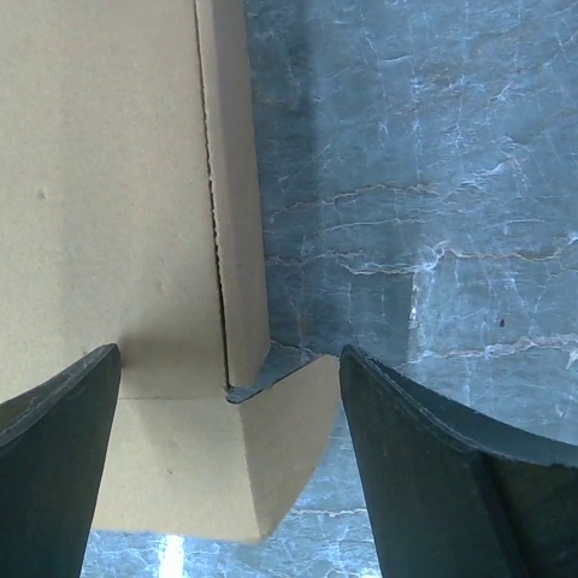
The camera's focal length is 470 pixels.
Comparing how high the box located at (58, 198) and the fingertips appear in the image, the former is higher.
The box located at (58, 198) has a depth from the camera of 0.15 meters.
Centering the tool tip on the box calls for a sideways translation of 0.06 meters to the left.
